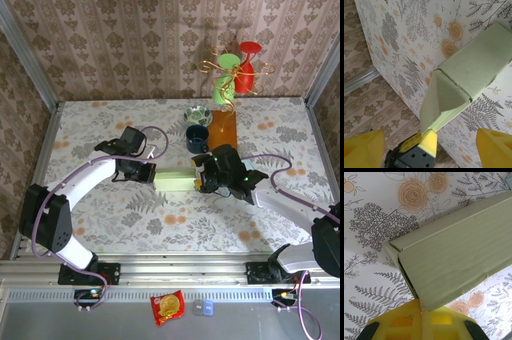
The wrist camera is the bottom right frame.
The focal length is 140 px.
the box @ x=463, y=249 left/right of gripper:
right
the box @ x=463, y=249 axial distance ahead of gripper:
19 mm
